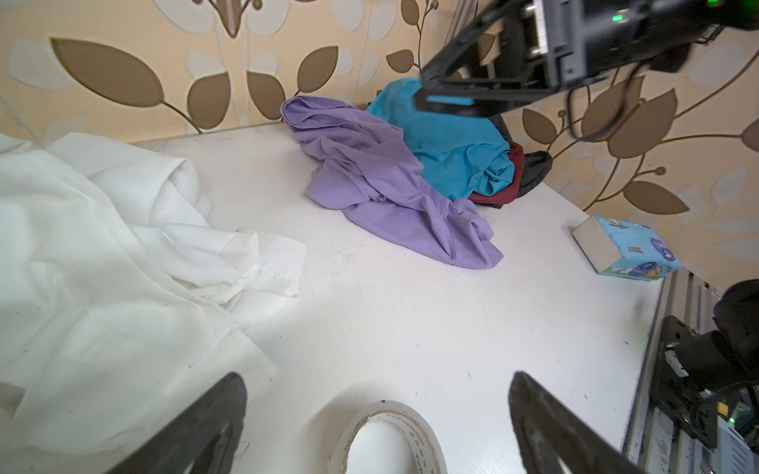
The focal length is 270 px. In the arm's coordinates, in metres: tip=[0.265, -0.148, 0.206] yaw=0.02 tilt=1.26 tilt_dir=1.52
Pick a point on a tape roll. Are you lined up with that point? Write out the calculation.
Tape roll: at (388, 412)
Where the gripper would land if lowered vertically: (329, 463)
Error right in the picture ≈ 0.046 m
Error up in the picture ≈ 0.031 m
Picture right, in the arm's axes = (cos(yaw), sin(yaw)) = (cos(0.02), sin(0.02)) = (1.000, 0.020)
Picture up, in the arm's axes = (-sin(yaw), cos(yaw)) = (-0.020, 1.000)
Move = error right × picture right + error up × picture up = 0.046 × (1.000, 0.020) + 0.031 × (-0.020, 1.000) = (0.045, 0.032) m
New position = tip + move = (0.265, -0.148) + (0.045, 0.032) = (0.310, -0.116) m
Distance to move = √(0.045² + 0.032²) = 0.055 m
Lined up (within 0.02 m)? 0.055 ≥ 0.02, so no
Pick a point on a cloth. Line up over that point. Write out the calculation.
Cloth: at (367, 181)
Where the gripper would land if lowered vertically: (329, 463)
Error right in the picture ≈ 0.020 m
Error up in the picture ≈ 0.334 m
Picture right, in the arm's axes = (cos(yaw), sin(yaw)) = (cos(0.02), sin(0.02)) = (1.000, 0.020)
Picture up, in the arm's axes = (-sin(yaw), cos(yaw)) = (-0.020, 1.000)
Move = error right × picture right + error up × picture up = 0.020 × (1.000, 0.020) + 0.334 × (-0.020, 1.000) = (0.013, 0.334) m
New position = tip + move = (0.265, -0.148) + (0.013, 0.334) = (0.278, 0.186) m
Distance to move = √(0.013² + 0.334²) = 0.334 m
Lined up to begin with (within 0.02 m)? 0.334 ≥ 0.02, so no
